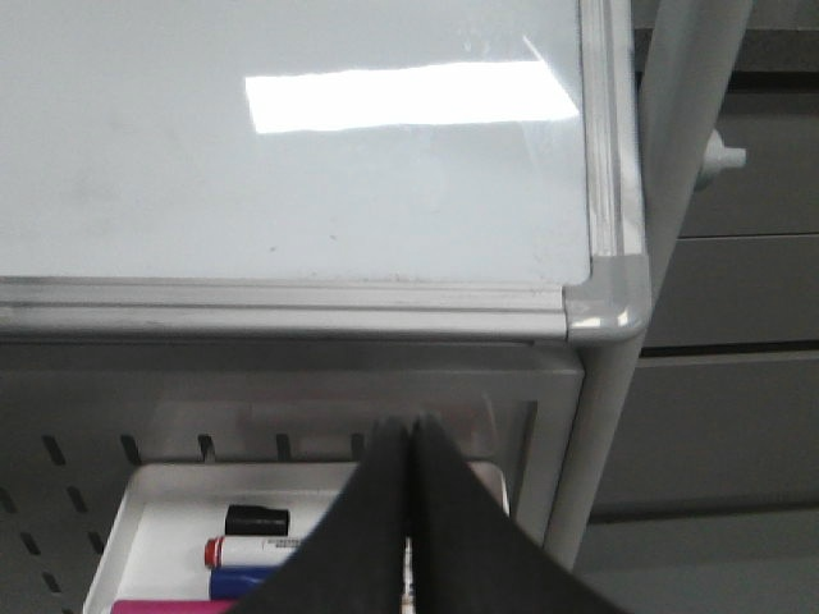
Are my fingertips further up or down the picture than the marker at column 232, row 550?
up
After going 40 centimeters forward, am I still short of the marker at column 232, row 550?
no
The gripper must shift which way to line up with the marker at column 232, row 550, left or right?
left
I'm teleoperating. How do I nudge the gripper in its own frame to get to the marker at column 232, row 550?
left 9.0 centimeters; down 16.2 centimeters; forward 15.5 centimeters
